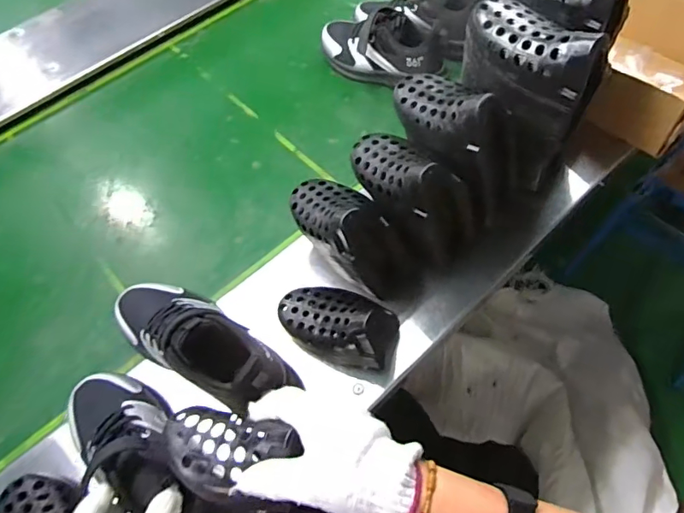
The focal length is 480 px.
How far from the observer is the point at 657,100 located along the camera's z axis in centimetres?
60.6

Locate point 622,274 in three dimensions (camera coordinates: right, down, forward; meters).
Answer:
(0.785, 0.049, 1.305)

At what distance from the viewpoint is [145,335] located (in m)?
0.548

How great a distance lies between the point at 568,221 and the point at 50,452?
124.3cm

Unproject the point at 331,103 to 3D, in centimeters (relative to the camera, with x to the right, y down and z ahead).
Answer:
(-1.8, -27.2, 85.8)

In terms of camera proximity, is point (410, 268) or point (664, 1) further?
point (664, 1)

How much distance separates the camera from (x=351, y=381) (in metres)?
0.571

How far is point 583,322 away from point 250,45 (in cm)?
101.3

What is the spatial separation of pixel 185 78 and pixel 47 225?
0.373m

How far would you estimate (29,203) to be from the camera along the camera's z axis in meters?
0.793

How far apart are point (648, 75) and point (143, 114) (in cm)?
87.6

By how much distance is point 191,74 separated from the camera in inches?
37.18

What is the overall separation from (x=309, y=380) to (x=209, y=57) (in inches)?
27.35

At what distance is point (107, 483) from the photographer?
1.473 ft

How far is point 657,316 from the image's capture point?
51.37 inches

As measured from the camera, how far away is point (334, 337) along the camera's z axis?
0.532 meters

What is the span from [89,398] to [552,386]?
94.5cm

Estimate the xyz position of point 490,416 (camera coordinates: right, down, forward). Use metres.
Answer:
(0.349, 0.376, 1.112)

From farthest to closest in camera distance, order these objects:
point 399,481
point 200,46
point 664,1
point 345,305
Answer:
point 200,46, point 664,1, point 345,305, point 399,481

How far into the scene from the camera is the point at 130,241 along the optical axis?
0.747 m

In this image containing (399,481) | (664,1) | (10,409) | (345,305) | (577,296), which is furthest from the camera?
(577,296)

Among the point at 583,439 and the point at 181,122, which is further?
the point at 583,439

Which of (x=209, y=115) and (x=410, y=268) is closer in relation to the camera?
(x=410, y=268)
